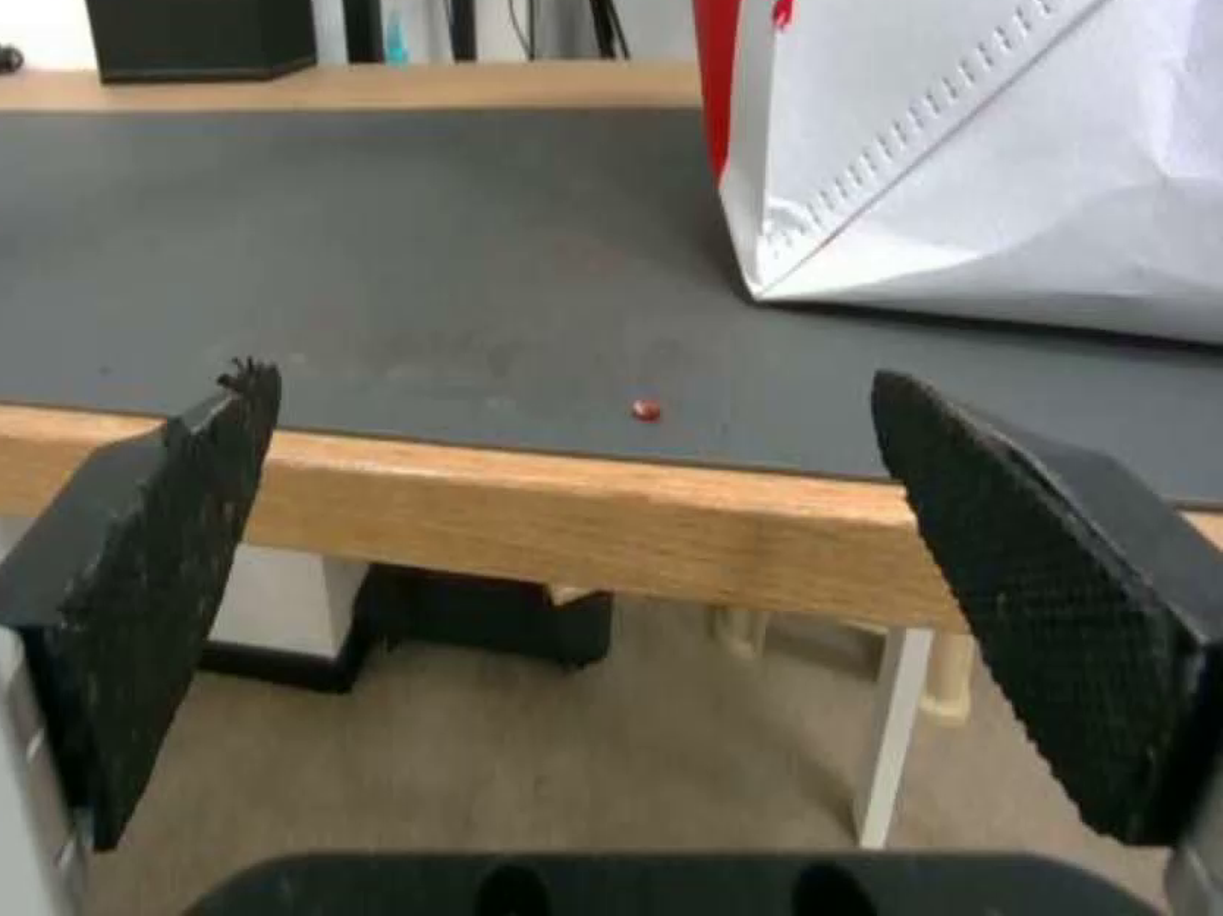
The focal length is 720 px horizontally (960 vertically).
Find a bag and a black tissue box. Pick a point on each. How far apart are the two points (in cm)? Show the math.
Bag: at (961, 56), depth ≈ 22.0 cm
Black tissue box: at (173, 16), depth ≈ 74.4 cm
Difference in the image plane ≈ 54.1 cm
Depth difference = 74.4 - 22.0 = 52.4 cm
Distance = sqrt(difference in the image plane^2 + depth difference^2) = sqrt(54.1^2 + 52.4^2) = 75.3 cm
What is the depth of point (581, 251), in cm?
32.7
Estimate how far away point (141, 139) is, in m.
0.54
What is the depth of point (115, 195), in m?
0.43
